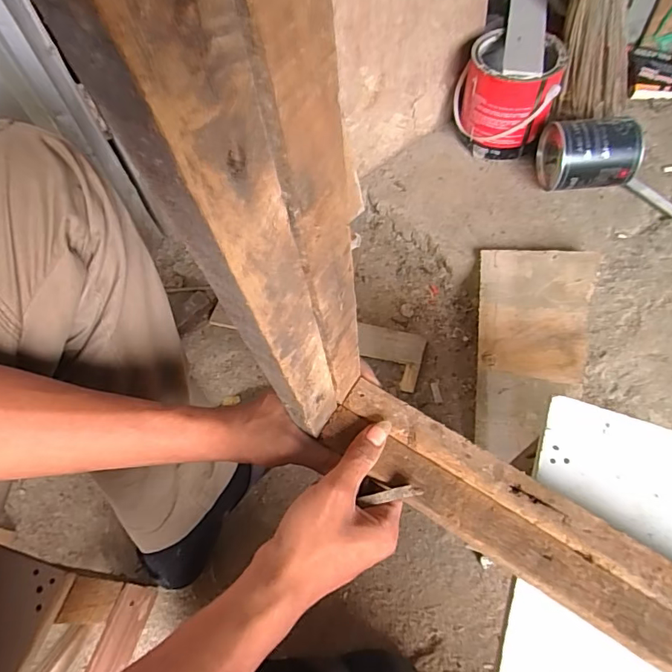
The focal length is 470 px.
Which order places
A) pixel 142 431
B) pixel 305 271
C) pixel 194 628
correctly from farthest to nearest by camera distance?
pixel 142 431
pixel 194 628
pixel 305 271

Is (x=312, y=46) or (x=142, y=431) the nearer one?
(x=312, y=46)

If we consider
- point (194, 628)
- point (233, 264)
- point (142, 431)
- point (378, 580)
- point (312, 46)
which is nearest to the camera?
point (312, 46)

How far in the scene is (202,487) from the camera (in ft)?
1.739

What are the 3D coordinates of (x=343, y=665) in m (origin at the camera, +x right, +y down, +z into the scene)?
(0.008, 0.351, 0.503)

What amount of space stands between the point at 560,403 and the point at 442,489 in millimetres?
139

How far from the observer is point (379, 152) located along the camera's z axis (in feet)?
2.843

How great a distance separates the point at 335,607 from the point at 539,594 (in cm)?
31.6

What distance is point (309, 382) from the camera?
0.895 ft

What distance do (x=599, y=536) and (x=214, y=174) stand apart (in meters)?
0.339

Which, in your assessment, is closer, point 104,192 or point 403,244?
point 104,192

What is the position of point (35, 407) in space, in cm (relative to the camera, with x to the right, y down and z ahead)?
(-20.3, 4.9, 32.0)

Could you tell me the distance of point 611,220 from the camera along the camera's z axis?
0.788 m

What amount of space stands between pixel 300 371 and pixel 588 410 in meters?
0.275

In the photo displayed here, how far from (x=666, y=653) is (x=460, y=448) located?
170mm

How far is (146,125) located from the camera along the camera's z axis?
102 mm

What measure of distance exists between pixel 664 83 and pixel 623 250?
41.6 cm

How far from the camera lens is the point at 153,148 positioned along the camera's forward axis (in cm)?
11.0

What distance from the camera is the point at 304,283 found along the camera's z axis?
0.669 feet

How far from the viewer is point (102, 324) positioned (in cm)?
41.7

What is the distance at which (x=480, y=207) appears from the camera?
2.678 feet

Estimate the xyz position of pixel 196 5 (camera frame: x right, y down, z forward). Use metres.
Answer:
(-0.027, -0.065, 0.093)

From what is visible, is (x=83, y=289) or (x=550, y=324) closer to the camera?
(x=83, y=289)
